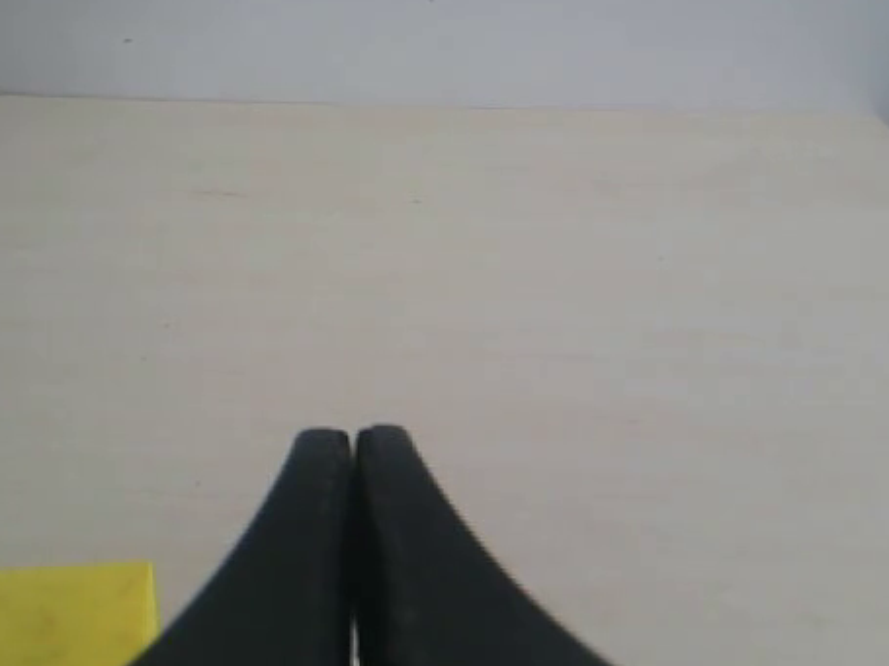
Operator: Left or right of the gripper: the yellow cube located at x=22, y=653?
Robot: Confirmed: left.
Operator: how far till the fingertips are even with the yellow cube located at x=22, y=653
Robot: Something like 2.7in.
